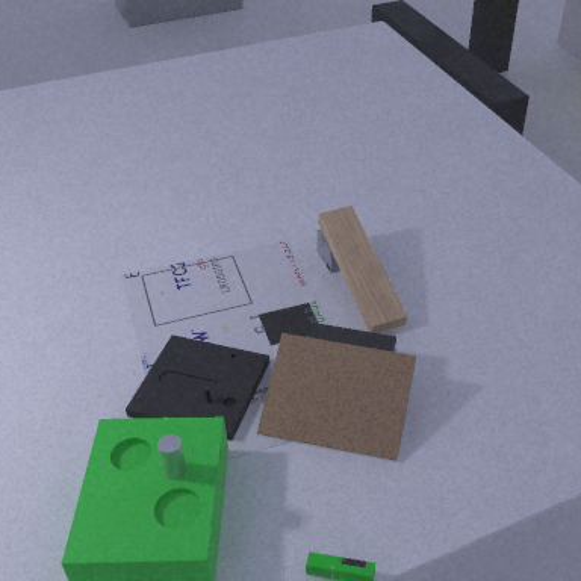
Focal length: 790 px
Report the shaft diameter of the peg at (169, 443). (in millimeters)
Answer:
Approx. 21 millimetres
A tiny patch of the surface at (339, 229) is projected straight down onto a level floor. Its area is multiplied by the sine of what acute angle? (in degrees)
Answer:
Approx. 74 degrees
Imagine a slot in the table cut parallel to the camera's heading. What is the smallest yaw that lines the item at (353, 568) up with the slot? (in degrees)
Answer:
Approx. 75 degrees
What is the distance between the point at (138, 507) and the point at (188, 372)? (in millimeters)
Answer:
Approx. 212 millimetres
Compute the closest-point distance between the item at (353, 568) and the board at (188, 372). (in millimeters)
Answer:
Approx. 166 millimetres
